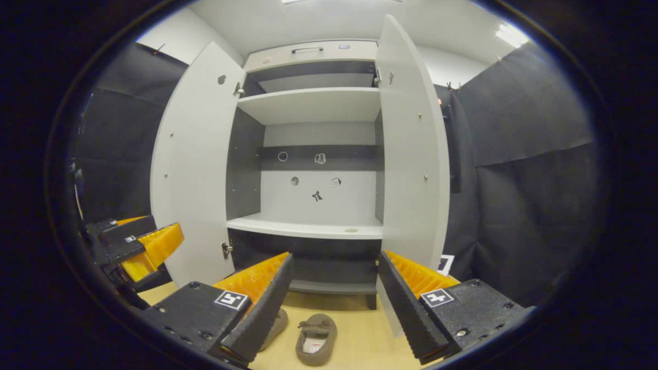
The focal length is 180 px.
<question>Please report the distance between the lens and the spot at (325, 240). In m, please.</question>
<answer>0.693</answer>
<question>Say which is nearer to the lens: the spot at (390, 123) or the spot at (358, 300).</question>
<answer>spot at (390, 123)</answer>
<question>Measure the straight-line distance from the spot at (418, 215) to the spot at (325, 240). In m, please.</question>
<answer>0.529</answer>
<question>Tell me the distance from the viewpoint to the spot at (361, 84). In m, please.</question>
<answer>0.629</answer>
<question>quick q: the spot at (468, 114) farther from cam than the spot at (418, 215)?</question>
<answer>Yes.</answer>
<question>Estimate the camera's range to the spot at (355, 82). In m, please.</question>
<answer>0.612</answer>
